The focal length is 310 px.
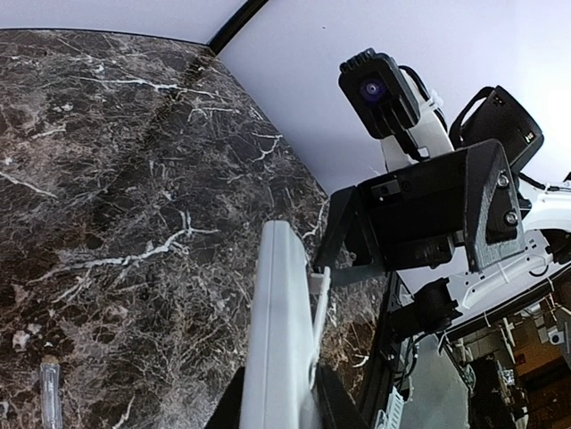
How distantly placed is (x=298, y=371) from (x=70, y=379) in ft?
0.656

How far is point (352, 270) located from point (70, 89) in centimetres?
37.2

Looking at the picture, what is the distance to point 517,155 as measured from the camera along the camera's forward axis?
19.6 centimetres

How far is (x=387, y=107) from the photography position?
16.9 cm

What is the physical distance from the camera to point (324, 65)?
0.654 m

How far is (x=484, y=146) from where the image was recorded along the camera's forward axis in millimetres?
138

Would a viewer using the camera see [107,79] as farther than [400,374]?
No

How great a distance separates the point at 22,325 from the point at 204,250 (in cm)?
21.0

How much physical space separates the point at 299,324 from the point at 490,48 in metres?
0.715

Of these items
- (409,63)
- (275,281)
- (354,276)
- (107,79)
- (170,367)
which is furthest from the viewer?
(409,63)

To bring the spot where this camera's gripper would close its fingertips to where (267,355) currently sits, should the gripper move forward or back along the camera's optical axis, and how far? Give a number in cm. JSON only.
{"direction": "back", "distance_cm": 1.7}

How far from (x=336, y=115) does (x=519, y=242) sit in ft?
1.980

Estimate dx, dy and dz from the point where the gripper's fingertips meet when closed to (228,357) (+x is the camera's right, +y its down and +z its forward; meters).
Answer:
(-0.052, 0.088, 0.189)

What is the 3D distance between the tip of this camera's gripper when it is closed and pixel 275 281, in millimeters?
34

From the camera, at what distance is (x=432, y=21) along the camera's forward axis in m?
0.517

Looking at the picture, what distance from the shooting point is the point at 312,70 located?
2.195 ft

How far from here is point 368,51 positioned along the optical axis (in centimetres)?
15.7

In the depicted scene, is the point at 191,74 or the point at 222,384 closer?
the point at 222,384

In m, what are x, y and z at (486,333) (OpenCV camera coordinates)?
(2.789, 1.578, 3.226)

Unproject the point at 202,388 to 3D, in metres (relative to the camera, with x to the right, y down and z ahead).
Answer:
(-0.069, 0.157, 0.243)

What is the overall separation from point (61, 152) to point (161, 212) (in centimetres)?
13.0

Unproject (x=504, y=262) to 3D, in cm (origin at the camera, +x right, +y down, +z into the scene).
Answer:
(37.5, 7.7, 40.7)

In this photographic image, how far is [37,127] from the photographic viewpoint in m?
0.241

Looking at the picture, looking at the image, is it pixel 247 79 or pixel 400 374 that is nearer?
pixel 400 374

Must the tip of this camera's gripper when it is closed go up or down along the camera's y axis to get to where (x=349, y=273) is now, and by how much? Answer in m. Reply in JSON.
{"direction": "up", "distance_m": 0.020}

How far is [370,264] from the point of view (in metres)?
0.196

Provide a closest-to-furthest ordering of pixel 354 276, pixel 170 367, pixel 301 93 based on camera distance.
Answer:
pixel 354 276, pixel 170 367, pixel 301 93
